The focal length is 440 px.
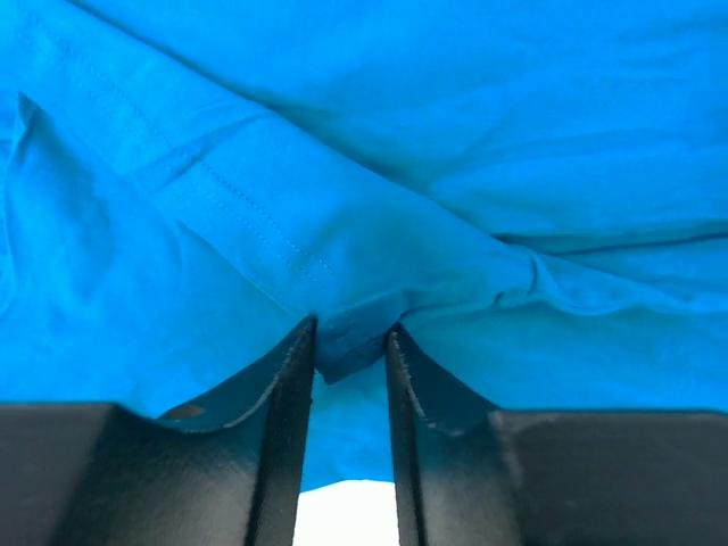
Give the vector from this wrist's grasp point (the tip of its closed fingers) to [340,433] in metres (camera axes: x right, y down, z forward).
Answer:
(-0.004, 0.038, 0.026)

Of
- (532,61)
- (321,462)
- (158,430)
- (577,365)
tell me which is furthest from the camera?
(321,462)

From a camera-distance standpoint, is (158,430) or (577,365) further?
(577,365)

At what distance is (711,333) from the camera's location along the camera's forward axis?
5.36 inches

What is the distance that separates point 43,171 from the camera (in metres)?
0.148

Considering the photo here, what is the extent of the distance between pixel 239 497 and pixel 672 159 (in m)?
0.133

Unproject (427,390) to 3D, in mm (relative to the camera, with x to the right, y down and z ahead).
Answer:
(11, 22, 87)

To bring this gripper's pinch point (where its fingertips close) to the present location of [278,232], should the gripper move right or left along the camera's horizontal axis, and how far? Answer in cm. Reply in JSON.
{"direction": "left", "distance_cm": 2.1}

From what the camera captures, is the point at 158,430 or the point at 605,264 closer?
the point at 158,430

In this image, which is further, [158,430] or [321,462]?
[321,462]

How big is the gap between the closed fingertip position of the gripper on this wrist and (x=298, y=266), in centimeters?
3.3

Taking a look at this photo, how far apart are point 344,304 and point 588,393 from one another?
8.7 centimetres

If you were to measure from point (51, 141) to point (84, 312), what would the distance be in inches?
2.33

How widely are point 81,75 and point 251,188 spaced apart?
0.066 metres

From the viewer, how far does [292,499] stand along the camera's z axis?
0.327ft

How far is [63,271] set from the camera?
0.497 feet

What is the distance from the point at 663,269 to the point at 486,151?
0.063 m

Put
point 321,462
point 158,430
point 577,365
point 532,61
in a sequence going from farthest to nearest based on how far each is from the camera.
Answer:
point 321,462 > point 577,365 > point 532,61 > point 158,430

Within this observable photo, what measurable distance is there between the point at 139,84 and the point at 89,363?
9.8 centimetres

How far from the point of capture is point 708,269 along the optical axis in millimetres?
128

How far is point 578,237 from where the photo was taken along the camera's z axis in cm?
13.1

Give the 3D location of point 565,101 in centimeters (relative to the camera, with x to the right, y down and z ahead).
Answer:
(5.5, -4.9, 12.4)

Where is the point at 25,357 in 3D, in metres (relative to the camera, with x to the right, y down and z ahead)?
(-0.125, 0.029, 0.158)

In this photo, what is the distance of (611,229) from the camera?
0.128 metres

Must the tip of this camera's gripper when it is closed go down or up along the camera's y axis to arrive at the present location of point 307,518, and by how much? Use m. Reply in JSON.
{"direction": "down", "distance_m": 0.086}

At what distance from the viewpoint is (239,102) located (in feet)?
0.439

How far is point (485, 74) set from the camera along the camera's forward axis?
4.90 inches
